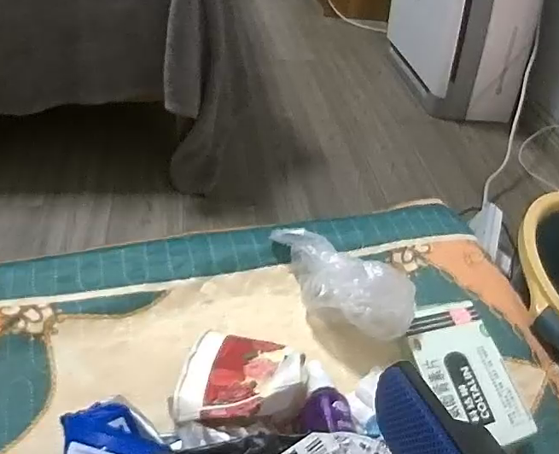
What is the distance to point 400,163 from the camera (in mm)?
1027

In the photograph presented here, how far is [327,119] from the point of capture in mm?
1126

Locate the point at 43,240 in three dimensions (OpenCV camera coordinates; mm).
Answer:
(-364, 21, 758)

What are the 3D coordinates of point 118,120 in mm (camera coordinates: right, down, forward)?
(-330, -223, 1038)

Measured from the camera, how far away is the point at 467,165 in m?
1.050

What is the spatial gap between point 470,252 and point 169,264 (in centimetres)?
28.3

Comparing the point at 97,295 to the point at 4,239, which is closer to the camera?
the point at 97,295

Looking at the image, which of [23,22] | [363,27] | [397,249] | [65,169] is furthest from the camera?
[363,27]

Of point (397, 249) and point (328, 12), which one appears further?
point (328, 12)

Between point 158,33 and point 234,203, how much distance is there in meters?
0.305

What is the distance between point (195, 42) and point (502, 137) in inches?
31.01

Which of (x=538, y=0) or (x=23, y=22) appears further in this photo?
(x=538, y=0)

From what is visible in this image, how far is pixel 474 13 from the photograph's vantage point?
1023 millimetres

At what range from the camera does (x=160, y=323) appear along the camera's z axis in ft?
1.290

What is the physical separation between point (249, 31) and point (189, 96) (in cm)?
80.5

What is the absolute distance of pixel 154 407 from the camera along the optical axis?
1.121 feet

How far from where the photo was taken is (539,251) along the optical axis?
53.3 centimetres

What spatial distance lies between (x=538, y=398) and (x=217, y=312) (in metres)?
0.269

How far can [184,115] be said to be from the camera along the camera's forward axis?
0.776 meters

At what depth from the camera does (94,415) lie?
0.929 feet

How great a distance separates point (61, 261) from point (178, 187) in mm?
482

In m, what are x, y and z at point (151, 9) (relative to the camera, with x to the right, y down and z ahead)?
(-0.179, -0.323, 0.714)

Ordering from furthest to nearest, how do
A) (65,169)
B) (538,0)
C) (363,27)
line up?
(363,27)
(538,0)
(65,169)
